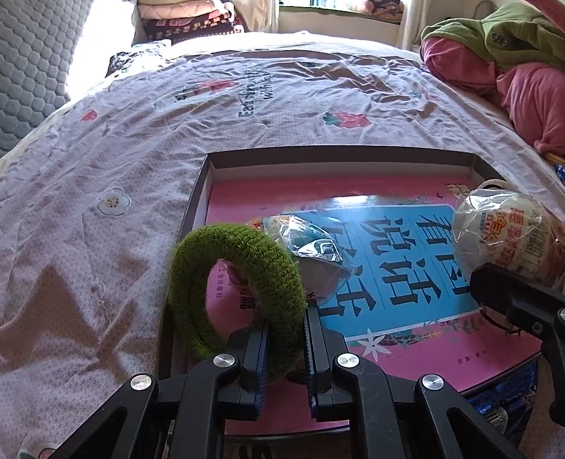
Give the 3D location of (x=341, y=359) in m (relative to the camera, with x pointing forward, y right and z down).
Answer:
(0.076, 0.018, 0.040)

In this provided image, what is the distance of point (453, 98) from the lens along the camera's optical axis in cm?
48.5

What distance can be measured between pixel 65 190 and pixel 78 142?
0.153 metres

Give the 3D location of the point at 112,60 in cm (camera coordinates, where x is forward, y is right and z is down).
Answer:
(83.7, -73.7, -73.1)

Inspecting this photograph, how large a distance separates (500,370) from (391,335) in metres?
0.082

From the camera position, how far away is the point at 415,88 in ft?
1.624

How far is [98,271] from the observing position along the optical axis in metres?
0.173

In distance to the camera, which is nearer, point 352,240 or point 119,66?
point 352,240

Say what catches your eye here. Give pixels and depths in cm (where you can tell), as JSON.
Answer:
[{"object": "lilac printed bedsheet", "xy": [116, 182], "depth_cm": 23.8}, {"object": "small wrapped blue packet", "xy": [307, 244], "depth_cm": 12.6}, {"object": "green knitted ring", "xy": [231, 283]}, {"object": "shallow cardboard box lid", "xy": [337, 157], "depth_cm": 25.3}, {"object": "round wrapped snack ball", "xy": [510, 235], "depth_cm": 8.1}]

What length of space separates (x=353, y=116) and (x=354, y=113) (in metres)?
0.012

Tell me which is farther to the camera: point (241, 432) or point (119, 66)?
point (119, 66)

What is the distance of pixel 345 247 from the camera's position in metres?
0.192

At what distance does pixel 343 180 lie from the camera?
0.253 m

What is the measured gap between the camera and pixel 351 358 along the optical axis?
0.077 meters

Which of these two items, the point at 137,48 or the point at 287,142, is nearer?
the point at 287,142

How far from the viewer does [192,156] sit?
0.285 metres

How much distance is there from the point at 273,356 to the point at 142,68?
839 mm

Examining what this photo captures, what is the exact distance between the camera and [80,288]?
0.156 meters
